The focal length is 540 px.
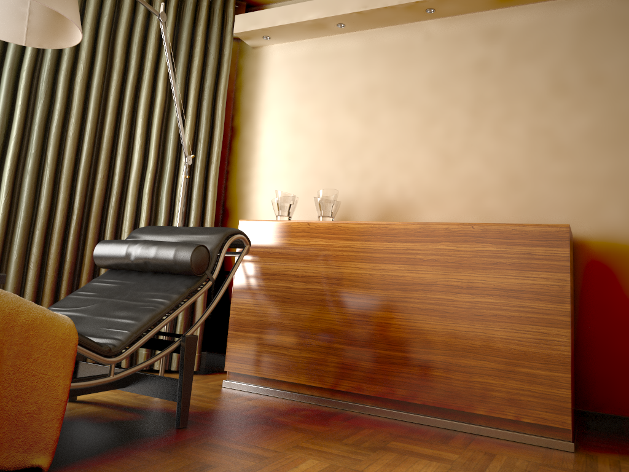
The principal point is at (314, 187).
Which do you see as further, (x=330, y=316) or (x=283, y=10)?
(x=283, y=10)

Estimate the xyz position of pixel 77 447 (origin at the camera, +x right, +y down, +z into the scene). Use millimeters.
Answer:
(-761, 837, 1743)

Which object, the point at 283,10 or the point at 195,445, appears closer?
the point at 195,445

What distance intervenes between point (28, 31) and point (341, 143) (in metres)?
1.80

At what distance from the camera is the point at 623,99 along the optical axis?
8.77 ft

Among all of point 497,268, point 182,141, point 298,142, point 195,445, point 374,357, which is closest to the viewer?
point 195,445

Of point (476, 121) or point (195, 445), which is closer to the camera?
point (195, 445)

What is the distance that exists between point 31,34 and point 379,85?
6.24 ft

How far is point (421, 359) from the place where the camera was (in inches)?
96.1

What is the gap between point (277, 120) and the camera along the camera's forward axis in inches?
141

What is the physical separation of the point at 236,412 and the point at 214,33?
93.6 inches

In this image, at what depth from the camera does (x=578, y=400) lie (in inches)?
99.0

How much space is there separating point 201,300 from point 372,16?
1.99 metres

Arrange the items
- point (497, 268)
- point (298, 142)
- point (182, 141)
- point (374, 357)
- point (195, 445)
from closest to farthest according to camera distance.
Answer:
1. point (195, 445)
2. point (497, 268)
3. point (374, 357)
4. point (182, 141)
5. point (298, 142)

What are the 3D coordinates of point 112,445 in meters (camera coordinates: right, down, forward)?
(-0.66, 0.85, 1.79)

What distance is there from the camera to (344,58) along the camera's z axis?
3.44 m

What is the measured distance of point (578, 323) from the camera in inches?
101

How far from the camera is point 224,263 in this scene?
3555 mm

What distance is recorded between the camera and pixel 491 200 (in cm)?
287

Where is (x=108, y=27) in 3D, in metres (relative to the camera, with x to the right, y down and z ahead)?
(-1.28, -0.99, 3.37)

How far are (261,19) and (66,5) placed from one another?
1.77 m

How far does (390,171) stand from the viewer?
3156 mm

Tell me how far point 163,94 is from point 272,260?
1.33 m
